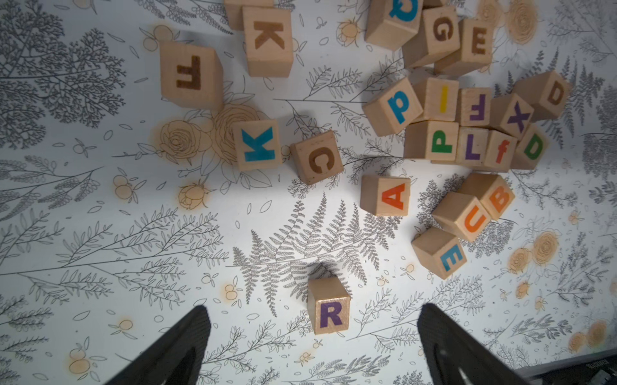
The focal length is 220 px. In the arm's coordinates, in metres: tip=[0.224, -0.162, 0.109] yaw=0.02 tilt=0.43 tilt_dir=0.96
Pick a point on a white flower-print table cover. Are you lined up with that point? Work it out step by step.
White flower-print table cover: at (140, 231)
Spot straight below the gripper: (282, 238)
Error right in the picture: about -0.106 m
Error up in the picture: about 0.014 m
Picture right, in the arm's axes = (cos(yaw), sin(yaw)) = (cos(0.02), sin(0.02)) = (1.000, 0.020)
Picture up, in the arm's axes = (-sin(yaw), cos(yaw)) = (-0.020, 1.000)
Move = error right * picture right + error up * picture up = -0.106 * (1.000, 0.020) + 0.014 * (-0.020, 1.000) = (-0.106, 0.012) m
New position = tip + move = (0.224, -0.162) + (-0.106, 0.012) = (0.118, -0.150) m
Length of the move = sqrt((-0.106)^2 + 0.012^2) = 0.107 m
Lined up (within 0.02 m)? 0.107 >= 0.02, so no
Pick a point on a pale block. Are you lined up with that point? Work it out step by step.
Pale block: at (266, 21)
Spot straight below the gripper: (282, 238)
Error right in the picture: about -0.010 m
Error up in the picture: about 0.144 m
Picture right, in the arm's axes = (cos(yaw), sin(yaw)) = (cos(0.02), sin(0.02)) = (1.000, 0.020)
Picture up, in the arm's axes = (-sin(yaw), cos(yaw)) = (-0.020, 1.000)
Move = error right * picture right + error up * picture up = -0.010 * (1.000, 0.020) + 0.144 * (-0.020, 1.000) = (-0.013, 0.144) m
New position = tip + move = (0.224, -0.162) + (-0.013, 0.144) = (0.211, -0.018) m
Length of the move = sqrt((-0.013)^2 + 0.144^2) = 0.145 m
Lined up (within 0.02 m)? 0.145 >= 0.02, so no
